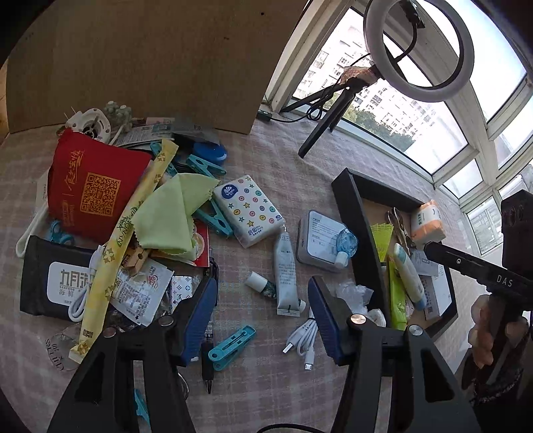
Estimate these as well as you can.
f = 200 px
Suppose each object is pasted where the other one was. Is the yellow shuttlecock at (382, 232) now to the right or left of the red pouch at (93, 178)?
Left
In pixel coordinates, is x of the white bottle at (283, 256) minus x of the yellow shuttlecock at (382, 232) negative or positive?
Negative
If the red pouch at (93, 178) were shoved to the right across the picture, would it head toward the middle or the edge?
The middle
Using a depth slice that isolates whichever of the red pouch at (93, 178) and the yellow shuttlecock at (382, 232) is nearer, would the slice exclude the yellow shuttlecock at (382, 232)?
Yes
